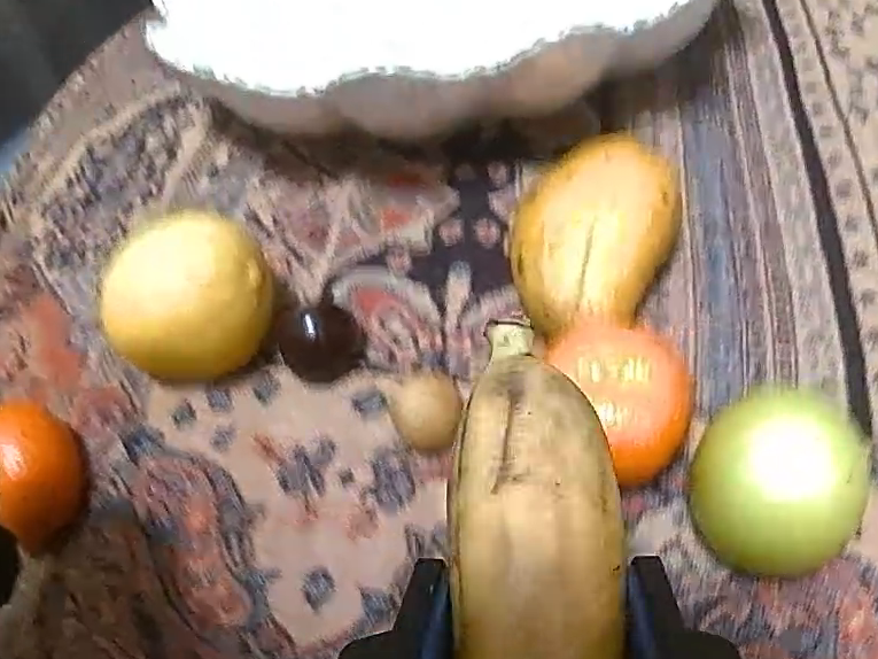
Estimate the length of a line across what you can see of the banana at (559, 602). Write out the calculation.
Real size: about 2.7 cm
Edge pixels: (452, 605), (625, 601)
Apparent size = sqrt((625 - 452)^2 + (605 - 601)^2) = 173 px
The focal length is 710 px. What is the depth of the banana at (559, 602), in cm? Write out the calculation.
Distance from the camera = focal length * real size / apparent size = 710 * 2.7 / 173 = 11.1 cm
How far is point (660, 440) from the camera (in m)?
0.181
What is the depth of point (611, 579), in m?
0.109
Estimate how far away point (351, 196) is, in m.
0.269
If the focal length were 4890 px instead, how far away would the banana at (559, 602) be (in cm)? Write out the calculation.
Distance from the camera = focal length * real size / apparent size = 4890 * 2.7 / 173 = 76.3 cm
